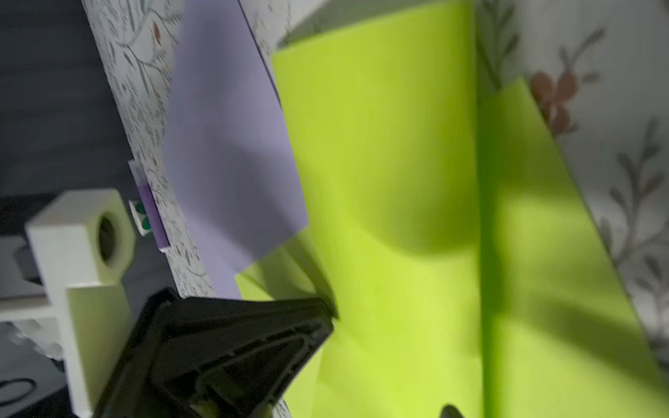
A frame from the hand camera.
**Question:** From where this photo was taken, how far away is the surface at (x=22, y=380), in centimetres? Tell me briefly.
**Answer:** Somewhere near 60.1 centimeters.

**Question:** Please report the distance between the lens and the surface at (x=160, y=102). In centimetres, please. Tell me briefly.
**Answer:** Approximately 35.4 centimeters.

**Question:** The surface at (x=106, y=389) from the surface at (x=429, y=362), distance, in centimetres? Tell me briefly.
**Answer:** That's roughly 14.1 centimeters.

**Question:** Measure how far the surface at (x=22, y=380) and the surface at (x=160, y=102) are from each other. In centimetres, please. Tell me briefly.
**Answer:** Around 53.5 centimeters, point to point.

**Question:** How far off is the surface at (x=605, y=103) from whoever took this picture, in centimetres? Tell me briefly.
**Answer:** The depth is 6.9 centimeters.

